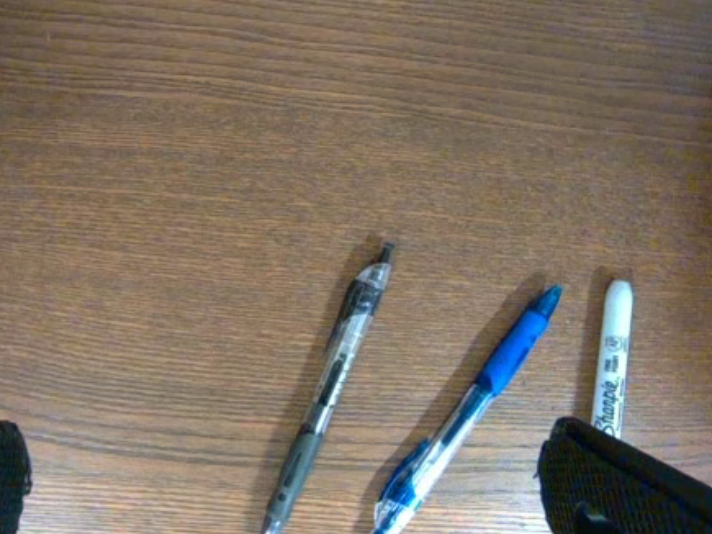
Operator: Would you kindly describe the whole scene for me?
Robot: Several writing tools lie spread out on a brown surface with a wood grain pattern. They include a clear pen with a grey grip, a clear pen with blue parts and a white Sharpie marker. Dark parts, probably the gripper's fingers, show at the lower left and lower right edges.
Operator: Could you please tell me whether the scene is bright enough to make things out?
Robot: Yes, the lighting is bright enough to see everything on the surface clearly.
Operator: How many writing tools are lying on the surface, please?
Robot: Three writing tools.
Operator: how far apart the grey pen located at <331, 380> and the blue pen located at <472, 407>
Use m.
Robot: 0.063
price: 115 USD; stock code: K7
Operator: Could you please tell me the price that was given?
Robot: The price given is 115 USD.
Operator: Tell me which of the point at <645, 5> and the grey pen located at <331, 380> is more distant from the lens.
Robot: point at <645, 5>
